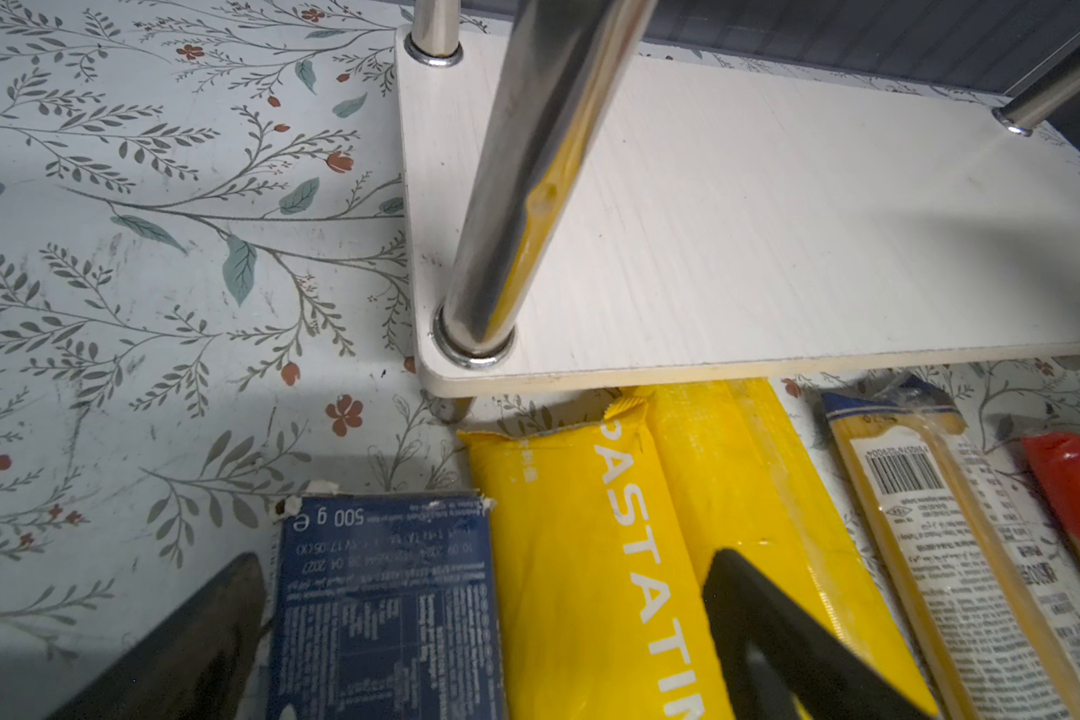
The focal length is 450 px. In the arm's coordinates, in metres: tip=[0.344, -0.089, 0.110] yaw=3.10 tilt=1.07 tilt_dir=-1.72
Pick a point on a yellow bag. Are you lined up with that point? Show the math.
Yellow bag: pixel (592, 578)
Going straight down, the gripper lands at: (446, 595)
Gap right in the image: about 0.055 m
Gap up in the image: about 0.006 m
Image right, in the arm's axes = (cos(yaw), sin(yaw)) = (cos(3.10), sin(3.10)) = (-0.999, 0.042)
Image up, in the arm's axes = (-sin(yaw), cos(yaw)) = (-0.042, -0.999)
Move = gap right * image right + gap up * image up = 0.055 * (-0.999, 0.042) + 0.006 * (-0.042, -0.999) = (-0.055, -0.004) m
Goal = tip + move = (0.344, -0.089) + (-0.055, -0.004) = (0.289, -0.093) m
Distance to move = sqrt((-0.055)^2 + (-0.004)^2) = 0.055 m
Lined up (within 0.02 m)? 0.055 >= 0.02, so no
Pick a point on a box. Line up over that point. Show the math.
Box: pixel (383, 612)
Going straight down, the gripper lands at: (446, 595)
Gap right in the image: about -0.019 m
Gap up in the image: about -0.004 m
Image right, in the arm's axes = (cos(yaw), sin(yaw)) = (cos(3.10), sin(3.10)) = (-0.999, 0.042)
Image up, in the arm's axes = (-sin(yaw), cos(yaw)) = (-0.042, -0.999)
Move = gap right * image right + gap up * image up = -0.019 * (-0.999, 0.042) + (-0.004) * (-0.042, -0.999) = (0.019, 0.003) m
Goal = tip + move = (0.344, -0.089) + (0.019, 0.003) = (0.363, -0.086) m
Distance to move = sqrt(0.019^2 + 0.003^2) = 0.019 m
Lined up to begin with (within 0.02 m)? 0.019 < 0.02, so yes
